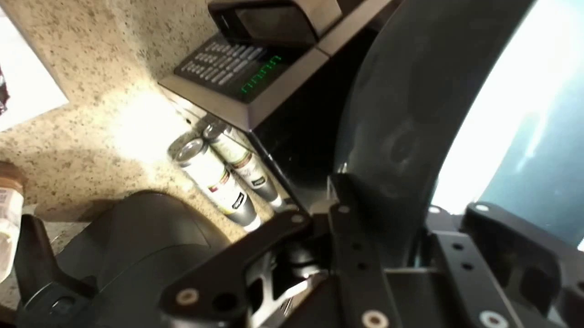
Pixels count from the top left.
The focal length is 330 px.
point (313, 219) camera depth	12.7 centimetres
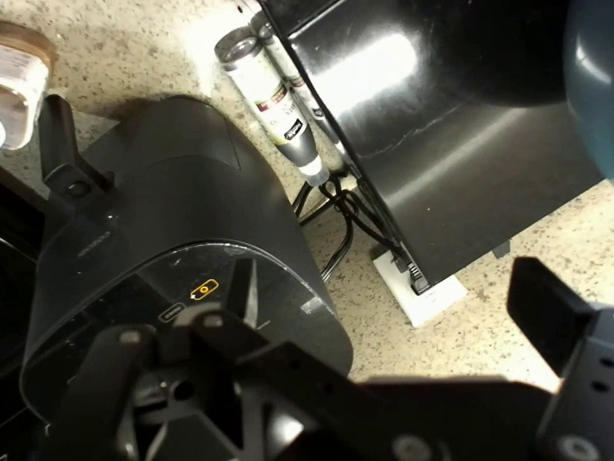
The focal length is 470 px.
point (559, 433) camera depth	7.3 centimetres
